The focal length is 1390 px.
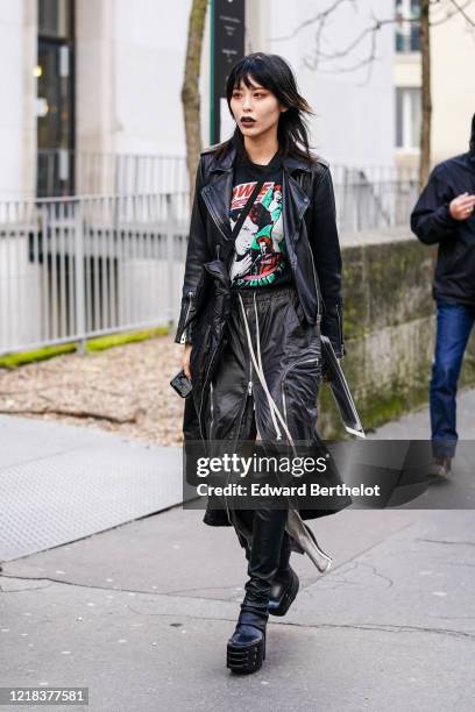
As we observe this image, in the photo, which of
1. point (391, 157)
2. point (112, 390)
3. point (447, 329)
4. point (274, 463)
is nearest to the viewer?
point (274, 463)

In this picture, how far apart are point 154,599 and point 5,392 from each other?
4.87 meters

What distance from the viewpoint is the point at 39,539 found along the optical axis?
252 inches

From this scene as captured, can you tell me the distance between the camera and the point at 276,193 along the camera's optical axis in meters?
4.71

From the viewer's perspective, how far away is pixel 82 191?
58.4 feet

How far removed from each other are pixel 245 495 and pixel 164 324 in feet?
28.9

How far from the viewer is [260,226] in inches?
185

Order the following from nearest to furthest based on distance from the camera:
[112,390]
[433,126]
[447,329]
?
[447,329] → [112,390] → [433,126]

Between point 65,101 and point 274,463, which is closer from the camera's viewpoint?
point 274,463

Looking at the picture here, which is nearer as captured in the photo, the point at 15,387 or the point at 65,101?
the point at 15,387

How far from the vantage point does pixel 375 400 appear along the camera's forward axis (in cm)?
901

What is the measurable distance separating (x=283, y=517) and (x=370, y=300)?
430cm

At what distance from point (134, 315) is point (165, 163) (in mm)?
5600

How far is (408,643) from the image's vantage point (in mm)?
4844

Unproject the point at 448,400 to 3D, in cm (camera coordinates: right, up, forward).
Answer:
(113, -24, 748)

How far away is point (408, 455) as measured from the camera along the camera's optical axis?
26.9ft

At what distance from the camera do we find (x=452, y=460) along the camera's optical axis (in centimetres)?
809

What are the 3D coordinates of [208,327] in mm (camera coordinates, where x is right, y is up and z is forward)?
(-97, 97, 4734)

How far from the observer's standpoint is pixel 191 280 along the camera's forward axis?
480cm

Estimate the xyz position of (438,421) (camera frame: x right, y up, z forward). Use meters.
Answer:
(1.08, -0.35, 7.51)

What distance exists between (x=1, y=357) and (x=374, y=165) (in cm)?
1391

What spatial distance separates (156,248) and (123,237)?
658mm

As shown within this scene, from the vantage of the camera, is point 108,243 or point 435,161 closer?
point 108,243
